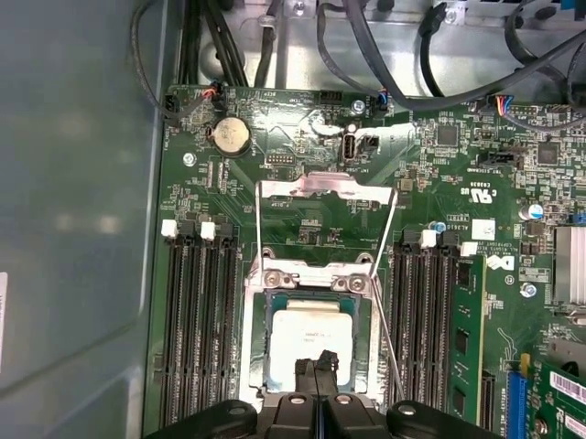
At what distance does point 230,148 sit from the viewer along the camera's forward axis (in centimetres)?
20.1

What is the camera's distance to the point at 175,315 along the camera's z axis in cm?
19.8

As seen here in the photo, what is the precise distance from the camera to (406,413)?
10.4 cm

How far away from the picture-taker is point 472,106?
0.207m

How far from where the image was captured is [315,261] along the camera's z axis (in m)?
0.204

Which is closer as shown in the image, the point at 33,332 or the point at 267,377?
the point at 33,332

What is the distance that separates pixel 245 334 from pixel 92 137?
0.405 feet

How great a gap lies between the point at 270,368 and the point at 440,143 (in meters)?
0.157

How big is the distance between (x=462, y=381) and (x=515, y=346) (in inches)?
1.74

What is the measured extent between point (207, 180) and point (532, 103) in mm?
193

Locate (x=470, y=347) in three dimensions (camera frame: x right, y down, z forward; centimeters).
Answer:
(8.8, 6.1, 17.7)

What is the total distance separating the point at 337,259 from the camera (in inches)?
8.03

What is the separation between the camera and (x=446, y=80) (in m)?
0.221

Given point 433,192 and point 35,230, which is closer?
point 35,230

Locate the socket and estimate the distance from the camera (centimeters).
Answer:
(249, 349), 20.0 centimeters

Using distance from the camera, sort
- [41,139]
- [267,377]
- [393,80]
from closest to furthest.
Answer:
[41,139], [393,80], [267,377]

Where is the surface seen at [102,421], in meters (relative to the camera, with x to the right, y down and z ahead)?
(-0.087, 0.090, 0.164)

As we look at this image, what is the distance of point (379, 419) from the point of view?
10.0 centimetres
